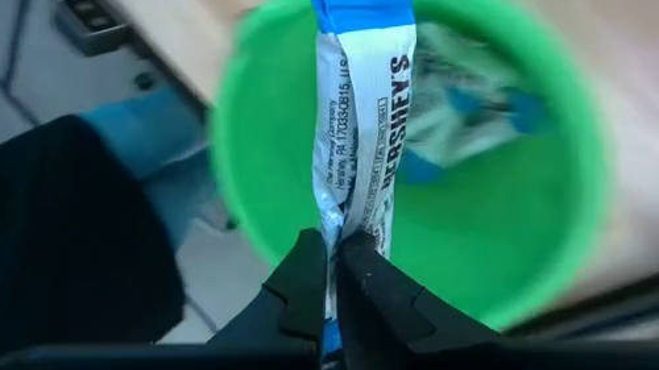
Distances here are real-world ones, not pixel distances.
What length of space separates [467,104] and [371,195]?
0.17 metres

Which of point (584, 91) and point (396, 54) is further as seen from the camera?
point (584, 91)

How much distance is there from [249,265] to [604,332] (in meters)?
1.62

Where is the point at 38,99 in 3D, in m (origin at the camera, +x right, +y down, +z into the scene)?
(-1.421, -0.420, 1.992)

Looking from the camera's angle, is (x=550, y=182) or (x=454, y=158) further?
(x=454, y=158)

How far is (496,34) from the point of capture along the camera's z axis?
0.14 metres

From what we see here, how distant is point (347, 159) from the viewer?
93 mm

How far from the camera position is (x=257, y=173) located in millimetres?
237

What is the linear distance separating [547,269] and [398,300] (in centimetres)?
13.1

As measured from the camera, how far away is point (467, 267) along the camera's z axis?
227mm

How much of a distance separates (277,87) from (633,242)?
239mm

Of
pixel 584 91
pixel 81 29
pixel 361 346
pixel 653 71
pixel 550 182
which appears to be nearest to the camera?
pixel 361 346

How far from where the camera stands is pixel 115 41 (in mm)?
370

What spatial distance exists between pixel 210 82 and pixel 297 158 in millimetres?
156

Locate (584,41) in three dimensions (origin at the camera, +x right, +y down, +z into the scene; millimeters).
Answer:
(139, -79, 245)

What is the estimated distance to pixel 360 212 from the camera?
0.10 meters

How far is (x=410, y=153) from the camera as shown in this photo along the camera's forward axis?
273 millimetres

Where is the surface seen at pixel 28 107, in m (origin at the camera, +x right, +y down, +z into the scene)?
(-1.530, -0.396, 2.065)

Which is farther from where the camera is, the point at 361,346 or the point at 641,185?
the point at 641,185

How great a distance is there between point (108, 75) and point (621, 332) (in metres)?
1.85

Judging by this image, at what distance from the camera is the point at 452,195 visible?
0.937ft

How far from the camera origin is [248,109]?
0.22 metres

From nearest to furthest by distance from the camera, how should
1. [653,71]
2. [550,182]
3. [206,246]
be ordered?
[550,182]
[653,71]
[206,246]
